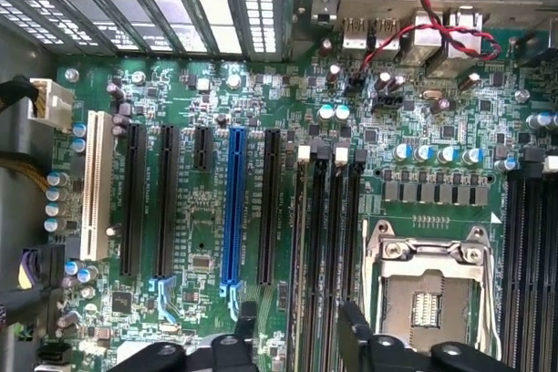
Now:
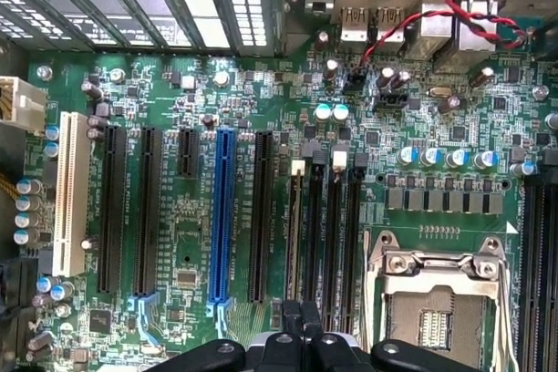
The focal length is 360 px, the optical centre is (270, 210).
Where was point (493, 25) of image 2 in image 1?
[477, 38]
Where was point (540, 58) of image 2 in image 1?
[522, 65]
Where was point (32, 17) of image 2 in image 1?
[66, 26]
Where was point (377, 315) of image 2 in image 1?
[375, 296]
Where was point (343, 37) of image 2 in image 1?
[344, 45]
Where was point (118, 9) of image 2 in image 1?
[143, 17]
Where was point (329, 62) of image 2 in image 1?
[332, 67]
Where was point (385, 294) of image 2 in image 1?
[381, 278]
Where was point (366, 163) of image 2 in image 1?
[365, 159]
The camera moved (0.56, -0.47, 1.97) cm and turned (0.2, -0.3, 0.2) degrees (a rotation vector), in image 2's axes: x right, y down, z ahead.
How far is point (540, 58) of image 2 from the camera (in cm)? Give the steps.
Same point in image 1: (522, 65)
Lens distortion: small
With the camera's turn undone = (522, 65) rotated by (-0.2, 0.3, -0.2) degrees = (524, 65)
Parallax in x = 524 − 540 = -16 px
Pixels from centre = 524 − 270 = 254 px
Depth = (focal length × move right − pixels from centre × move ahead) ÷ parallax = (360 × 0.56 − 254 × 1.97) ÷ (-16) = (201.6 − 500.38) ÷ (-16) = -298.78 ÷ (-16) = 18.7 cm
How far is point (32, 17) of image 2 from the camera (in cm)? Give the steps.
Same point in image 1: (66, 26)
Lens distortion: small
With the camera's turn undone = (66, 26) rotated by (-0.2, 0.3, -0.2) degrees = (68, 29)
Parallax in x = 68 − 32 = 36 px
Pixels from centre = 68 − 270 = -202 px
Depth = (focal length × move right − pixels from centre × move ahead) ÷ parallax = (360 × 0.56 − (-202) × 1.97) ÷ 36 = (201.6 − (-397.94)) ÷ 36 = 599.54 ÷ 36 = 16.7 cm
